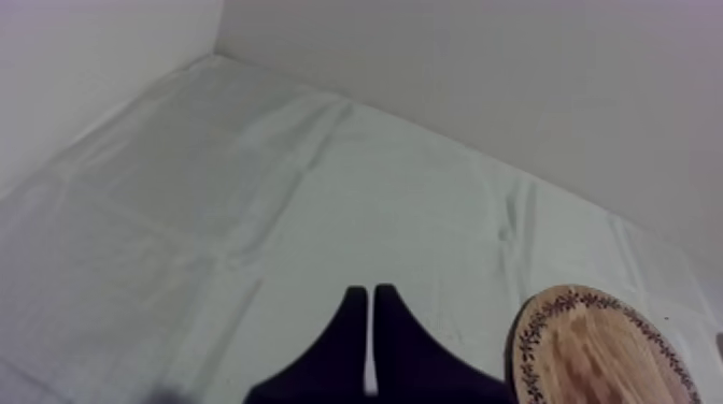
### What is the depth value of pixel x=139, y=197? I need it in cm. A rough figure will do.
37 centimetres

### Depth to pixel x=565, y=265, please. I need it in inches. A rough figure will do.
18 inches

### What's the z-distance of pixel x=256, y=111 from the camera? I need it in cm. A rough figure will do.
54 centimetres

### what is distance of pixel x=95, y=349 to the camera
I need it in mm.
248 millimetres

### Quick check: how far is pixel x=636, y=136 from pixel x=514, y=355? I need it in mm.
439 millimetres

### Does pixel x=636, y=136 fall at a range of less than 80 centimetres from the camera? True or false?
true

